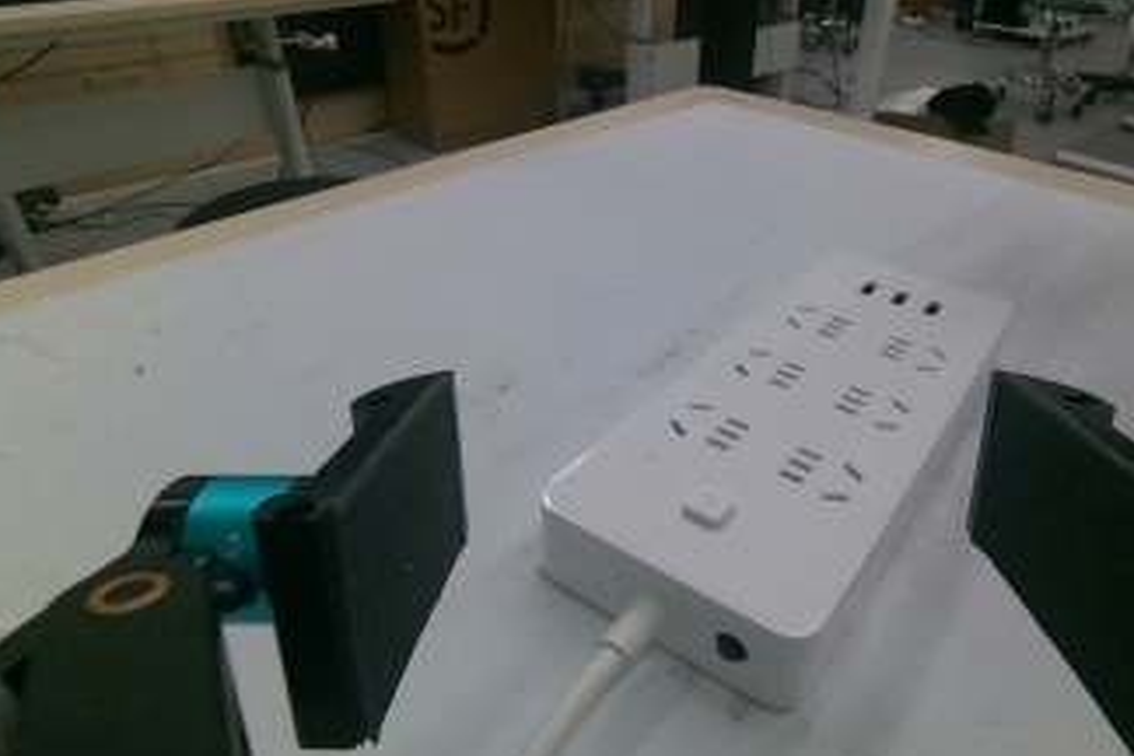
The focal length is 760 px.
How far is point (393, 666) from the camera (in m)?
0.083
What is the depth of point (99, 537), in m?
0.235
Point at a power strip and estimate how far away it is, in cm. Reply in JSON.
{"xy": [729, 509], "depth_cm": 21.2}
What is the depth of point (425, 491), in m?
0.093
